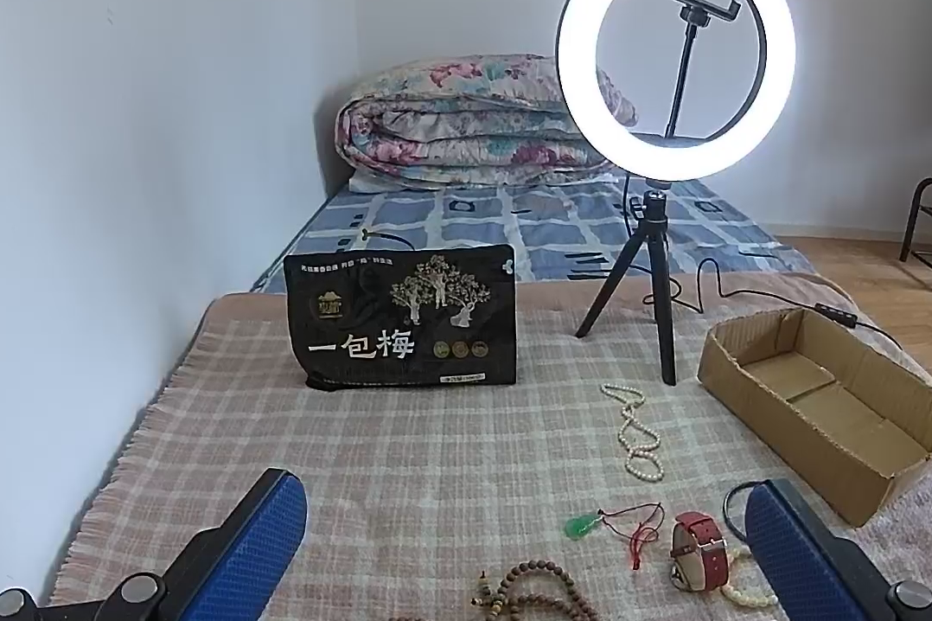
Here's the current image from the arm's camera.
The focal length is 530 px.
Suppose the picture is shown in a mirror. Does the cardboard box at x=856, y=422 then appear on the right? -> no
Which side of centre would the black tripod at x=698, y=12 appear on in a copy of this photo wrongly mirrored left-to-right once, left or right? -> left
